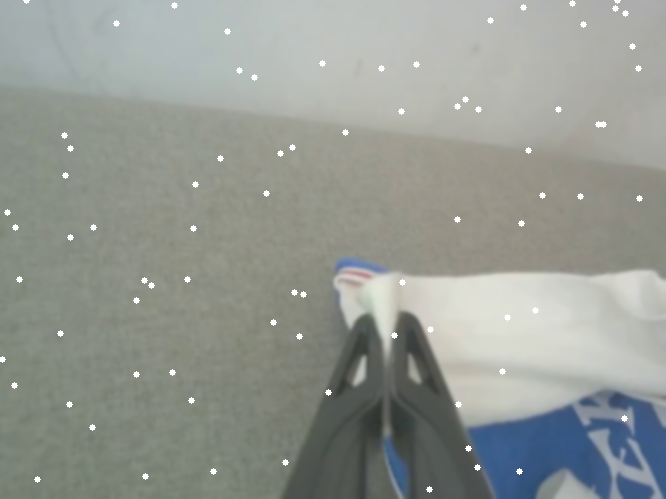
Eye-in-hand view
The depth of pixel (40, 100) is 31.5 cm.
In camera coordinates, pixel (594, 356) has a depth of 13.4 cm.
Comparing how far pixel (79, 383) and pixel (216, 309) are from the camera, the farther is pixel (216, 309).
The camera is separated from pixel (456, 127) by 57.1 cm.
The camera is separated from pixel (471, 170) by 38.2 cm.
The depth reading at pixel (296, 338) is 20.8 cm.
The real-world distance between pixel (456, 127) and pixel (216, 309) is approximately 45.5 cm.
